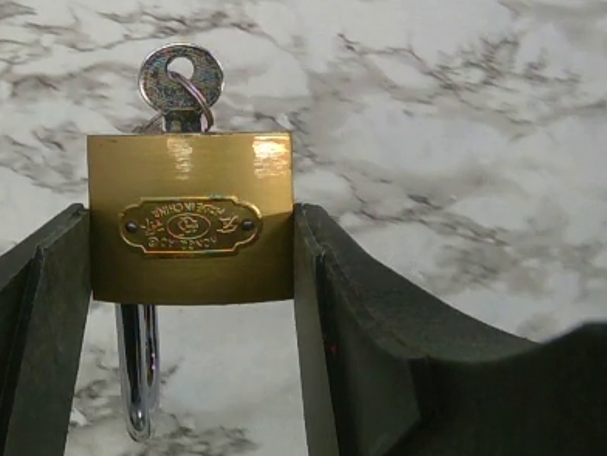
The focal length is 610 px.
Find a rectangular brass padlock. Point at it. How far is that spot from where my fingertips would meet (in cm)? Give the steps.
Where the fingertips would meet: at (192, 218), depth: about 14.9 cm
Rectangular brass padlock: at (191, 211), depth: about 13.6 cm
Forward = object depth - fingertip depth = 13.6 - 14.9 = -1.3 cm
Right of the fingertips: about 0.0 cm
Down from the fingertips: about -0.3 cm
Distance = sqrt(forward^2 + right^2 + down^2) = sqrt((-1.3)^2 + 0.0^2 + (-0.3)^2) = 1.3 cm
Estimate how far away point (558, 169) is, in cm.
42.3
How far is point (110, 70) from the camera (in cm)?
37.0
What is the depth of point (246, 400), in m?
0.316
